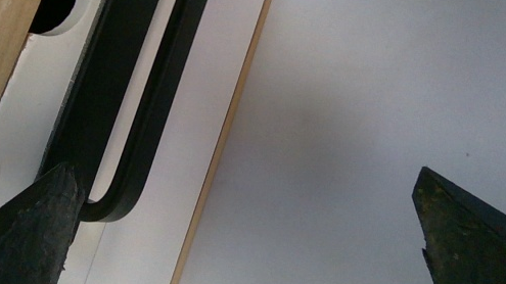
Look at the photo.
The range from the camera to the handle at pixel (101, 89) is 162 mm.
Relative to my fingers, the handle at pixel (101, 89) is on my left.
